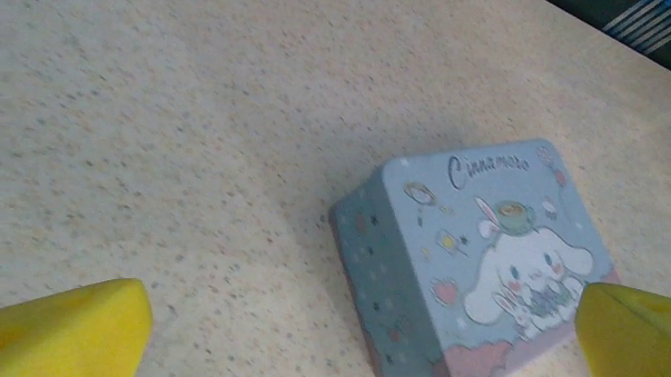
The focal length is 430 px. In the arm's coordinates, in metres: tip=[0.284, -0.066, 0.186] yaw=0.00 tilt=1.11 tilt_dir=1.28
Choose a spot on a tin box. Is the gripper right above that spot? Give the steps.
Tin box: at (471, 248)
Where the gripper would land: (195, 364)
Error right in the image ≈ 0.128 m
Error up in the image ≈ 0.062 m
Image right, in the arm's axes = (cos(yaw), sin(yaw)) = (cos(0.00), sin(0.00)) = (1.000, 0.000)
Image up, in the arm's axes = (-sin(yaw), cos(yaw)) = (0.000, 1.000)
Move = error right × image right + error up × image up = 0.128 × (1.000, 0.000) + 0.062 × (0.000, 1.000) = (0.128, 0.062) m
Goal = tip + move = (0.284, -0.066) + (0.128, 0.062) = (0.412, -0.004) m
Distance to move = √(0.128² + 0.062²) = 0.142 m
Lined up (within 0.02 m)? 0.142 ≥ 0.02, so no
